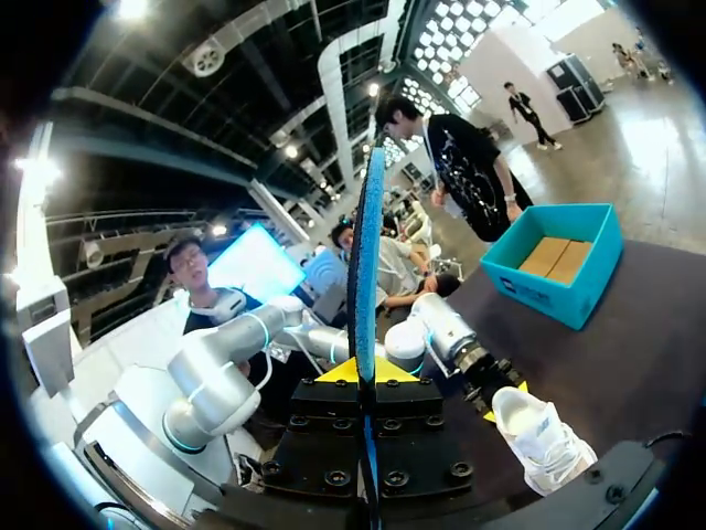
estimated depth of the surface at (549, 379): 34 cm
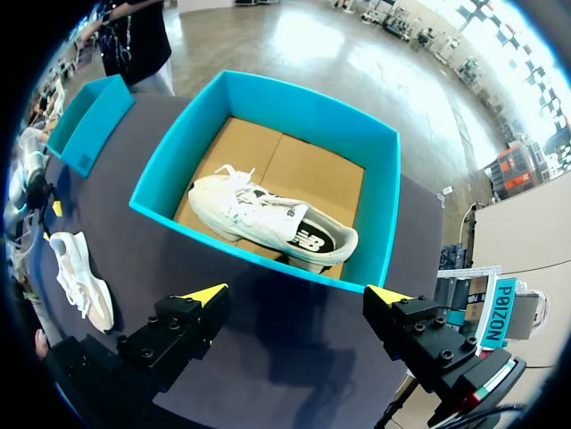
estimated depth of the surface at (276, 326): 31 cm
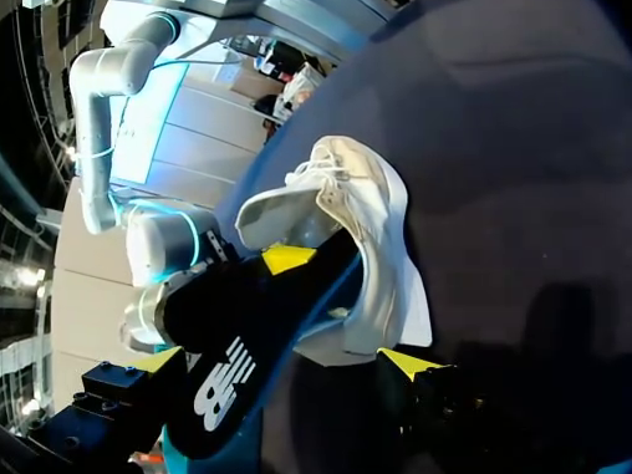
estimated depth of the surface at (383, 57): 36 cm
